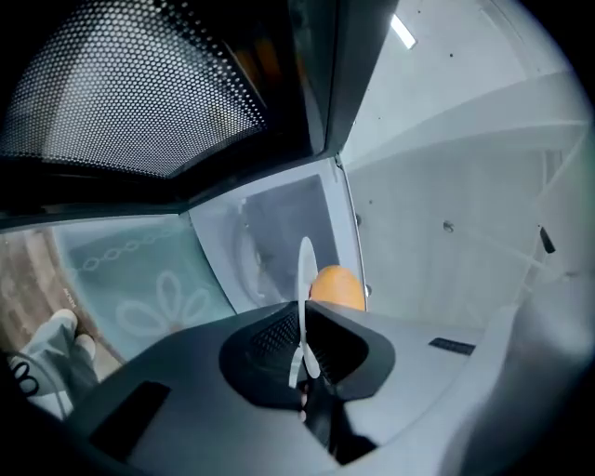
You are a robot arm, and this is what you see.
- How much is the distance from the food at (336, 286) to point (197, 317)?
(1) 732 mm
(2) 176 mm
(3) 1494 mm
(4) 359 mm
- (2)
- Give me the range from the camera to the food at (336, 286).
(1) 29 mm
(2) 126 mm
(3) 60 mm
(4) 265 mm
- (2)
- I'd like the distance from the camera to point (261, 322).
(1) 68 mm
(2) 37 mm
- (1)
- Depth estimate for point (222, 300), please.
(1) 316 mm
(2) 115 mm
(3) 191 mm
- (3)
